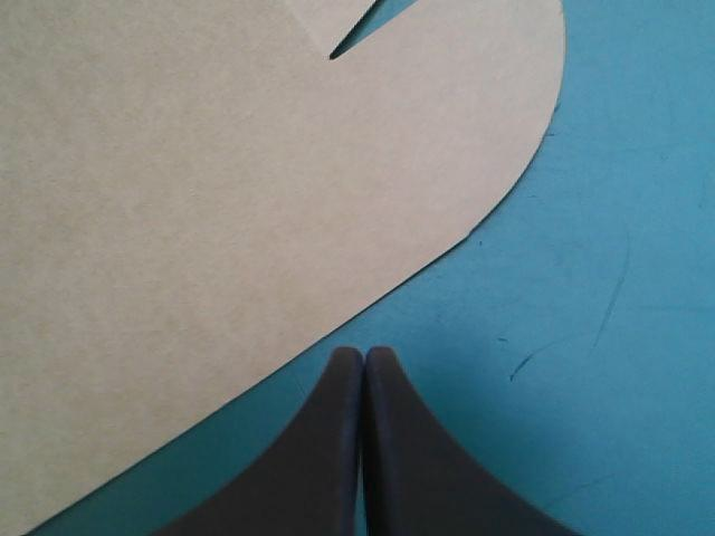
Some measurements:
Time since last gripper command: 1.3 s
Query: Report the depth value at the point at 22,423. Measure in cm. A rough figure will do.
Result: About 23 cm.
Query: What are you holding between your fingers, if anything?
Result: Nothing that can be seen
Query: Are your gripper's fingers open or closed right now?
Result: They look closed, with the two tips almost together.
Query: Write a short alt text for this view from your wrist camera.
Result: A flat tan piece with a rounded corner and a narrow slit lies on a scuffed blue surface, with dark gripper fingers at the bottom.
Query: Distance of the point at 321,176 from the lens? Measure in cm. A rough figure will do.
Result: About 24 cm.
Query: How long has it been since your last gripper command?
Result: 1.3 seconds
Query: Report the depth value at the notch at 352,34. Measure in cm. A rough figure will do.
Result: Somewhere near 25 cm.
